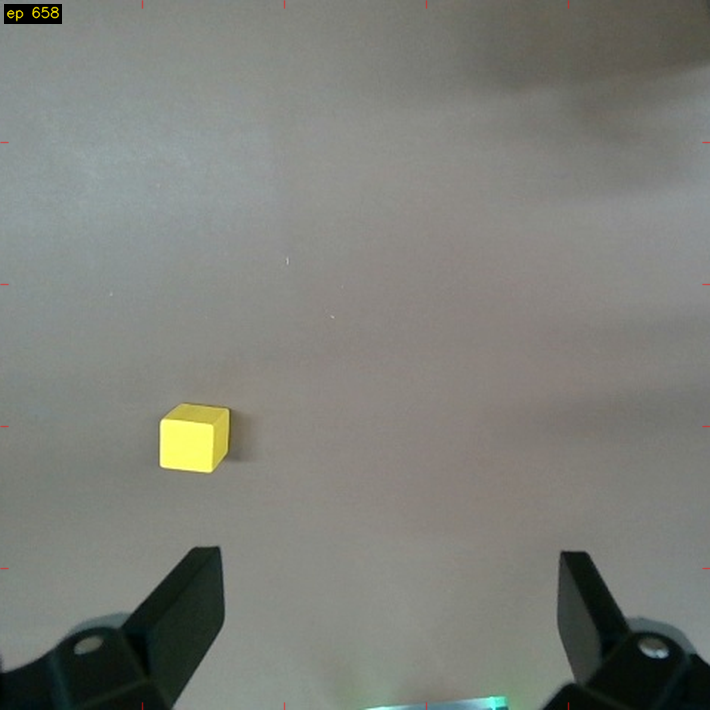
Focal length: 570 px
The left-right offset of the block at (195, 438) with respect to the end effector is 208 mm to the left.
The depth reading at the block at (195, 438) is 532 mm.
